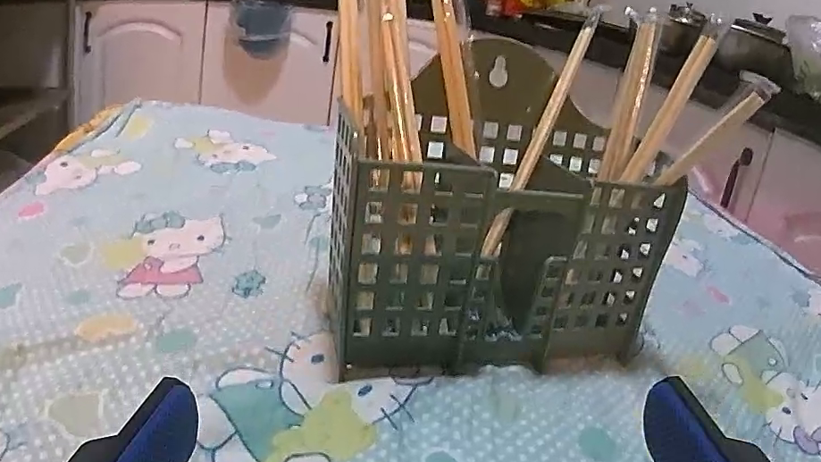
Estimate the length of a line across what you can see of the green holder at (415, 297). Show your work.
True size ~ 18.1 cm
Edges: (505, 38), (510, 362)
Size in pixels = sqrt((510 - 505)**2 + (362 - 38)**2) = 324 px
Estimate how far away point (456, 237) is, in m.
0.252
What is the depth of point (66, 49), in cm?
136.5
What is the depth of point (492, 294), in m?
0.271
